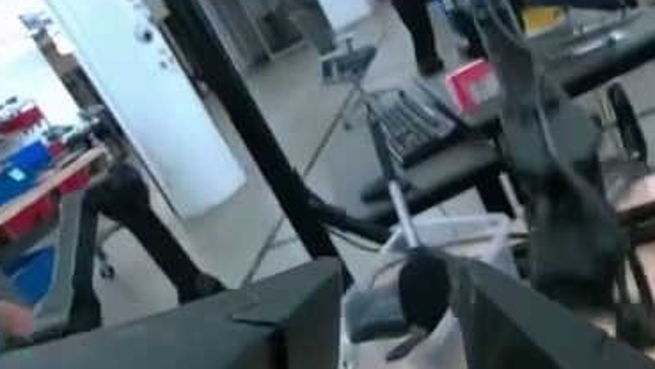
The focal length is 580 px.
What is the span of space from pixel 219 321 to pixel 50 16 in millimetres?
4655

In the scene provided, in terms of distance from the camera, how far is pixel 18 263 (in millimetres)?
3601

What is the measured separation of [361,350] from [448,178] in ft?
1.802

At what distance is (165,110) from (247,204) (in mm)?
956

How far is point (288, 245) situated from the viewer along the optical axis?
3.503 meters

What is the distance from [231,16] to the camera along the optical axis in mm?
4991

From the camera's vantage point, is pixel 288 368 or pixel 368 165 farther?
pixel 368 165

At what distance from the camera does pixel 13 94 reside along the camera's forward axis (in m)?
4.940

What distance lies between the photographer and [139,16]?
429.4cm

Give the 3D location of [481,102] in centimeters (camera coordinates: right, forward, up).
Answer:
(31.4, 116.0, 16.7)

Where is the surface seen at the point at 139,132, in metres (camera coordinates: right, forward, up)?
(-1.429, 4.441, 0.399)

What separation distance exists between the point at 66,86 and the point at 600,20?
4.795m

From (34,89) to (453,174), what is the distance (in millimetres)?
4806

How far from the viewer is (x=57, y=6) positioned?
4061 millimetres

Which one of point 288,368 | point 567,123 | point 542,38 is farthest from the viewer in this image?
point 542,38

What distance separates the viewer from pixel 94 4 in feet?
13.617

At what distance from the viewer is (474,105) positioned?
1.166 meters

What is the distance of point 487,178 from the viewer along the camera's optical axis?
1.131m

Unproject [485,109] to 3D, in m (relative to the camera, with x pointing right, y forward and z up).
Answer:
(0.312, 1.128, 0.149)

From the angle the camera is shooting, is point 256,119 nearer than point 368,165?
Yes

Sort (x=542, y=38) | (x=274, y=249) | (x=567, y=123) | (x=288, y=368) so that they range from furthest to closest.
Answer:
(x=274, y=249) → (x=542, y=38) → (x=567, y=123) → (x=288, y=368)

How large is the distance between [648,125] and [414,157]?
2024 mm

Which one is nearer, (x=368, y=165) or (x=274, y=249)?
(x=368, y=165)
